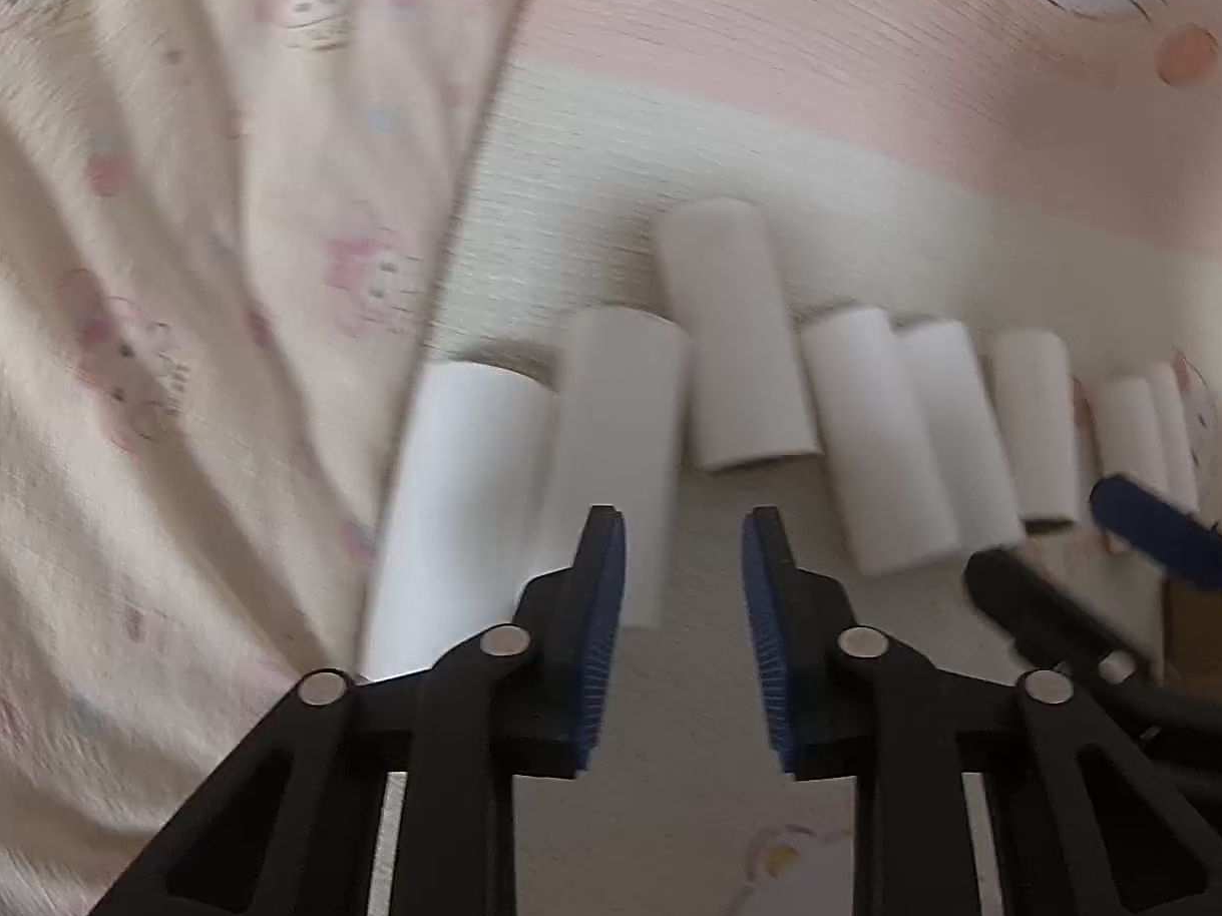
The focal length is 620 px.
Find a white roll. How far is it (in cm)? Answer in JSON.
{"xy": [718, 264], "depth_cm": 22.3}
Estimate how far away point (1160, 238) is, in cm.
44.9
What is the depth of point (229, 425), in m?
0.12
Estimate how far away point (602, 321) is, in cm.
20.7
